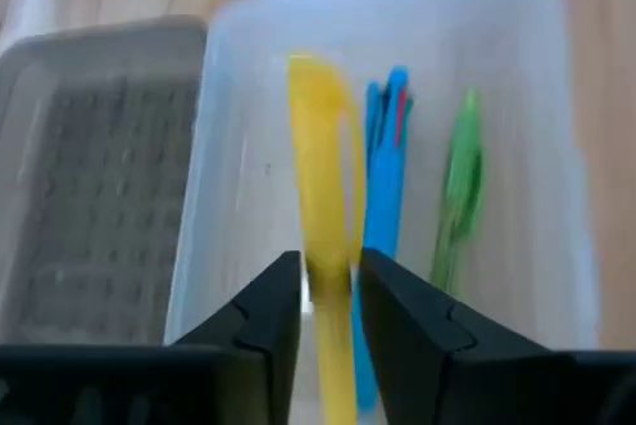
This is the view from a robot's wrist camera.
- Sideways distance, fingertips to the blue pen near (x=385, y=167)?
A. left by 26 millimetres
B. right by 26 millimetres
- B
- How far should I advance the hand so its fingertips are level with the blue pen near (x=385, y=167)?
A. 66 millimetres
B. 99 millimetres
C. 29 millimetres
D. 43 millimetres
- A
